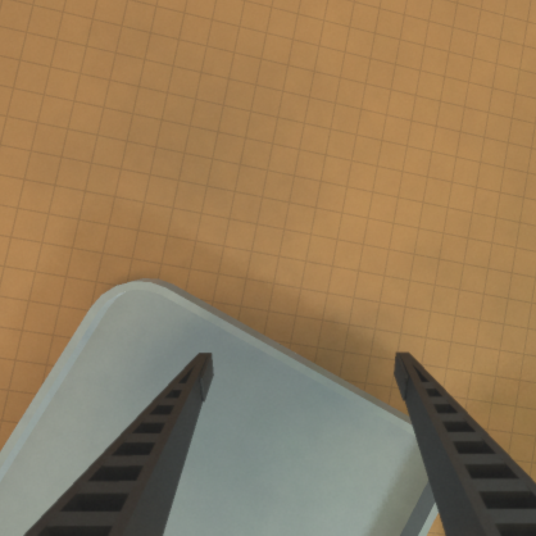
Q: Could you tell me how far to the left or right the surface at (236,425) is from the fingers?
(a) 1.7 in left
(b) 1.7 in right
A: a
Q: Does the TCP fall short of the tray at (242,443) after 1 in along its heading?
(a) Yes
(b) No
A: a
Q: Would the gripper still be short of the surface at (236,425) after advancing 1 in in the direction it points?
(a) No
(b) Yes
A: b
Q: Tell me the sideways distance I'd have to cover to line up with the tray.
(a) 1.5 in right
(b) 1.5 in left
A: b
